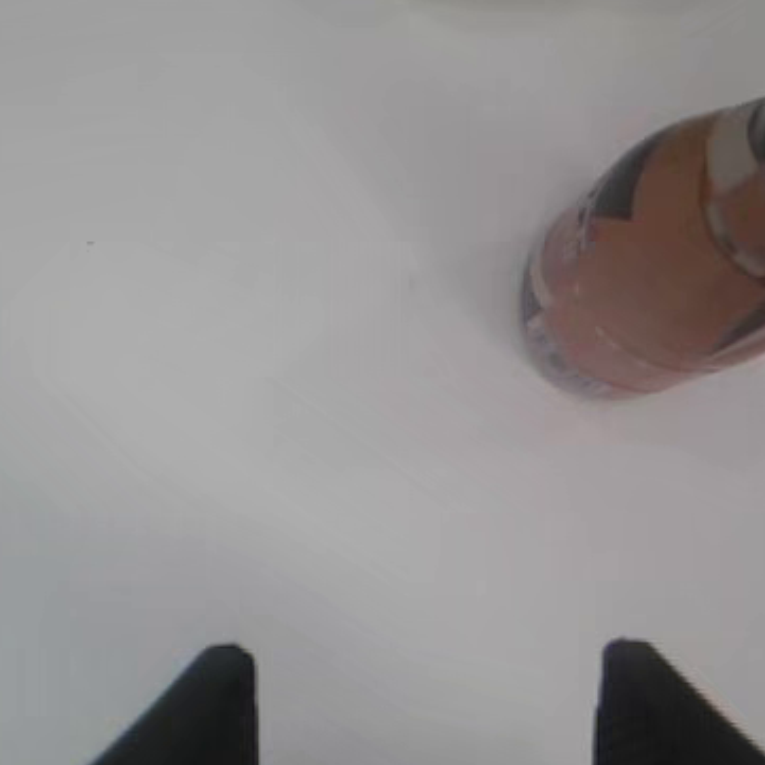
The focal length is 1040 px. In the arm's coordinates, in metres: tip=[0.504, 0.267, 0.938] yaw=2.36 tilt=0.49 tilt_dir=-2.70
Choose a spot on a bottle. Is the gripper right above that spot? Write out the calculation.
Bottle: pixel (717, 236)
Going straight down, the gripper lands at: (308, 616)
Error right in the image: about 0.068 m
Error up in the image: about 0.079 m
Image right, in the arm's axes = (cos(yaw), sin(yaw)) = (cos(2.36), sin(2.36)) = (-0.710, 0.704)
Image up, in the arm's axes = (-sin(yaw), cos(yaw)) = (-0.704, -0.710)
Move = error right * image right + error up * image up = 0.068 * (-0.710, 0.704) + 0.079 * (-0.704, -0.710) = (-0.104, -0.008) m
Goal = tip + move = (0.504, 0.267) + (-0.104, -0.008) = (0.400, 0.259) m
Length of the move = sqrt((-0.104)^2 + (-0.008)^2) = 0.104 m
Lined up (within 0.02 m)? 0.104 >= 0.02, so no
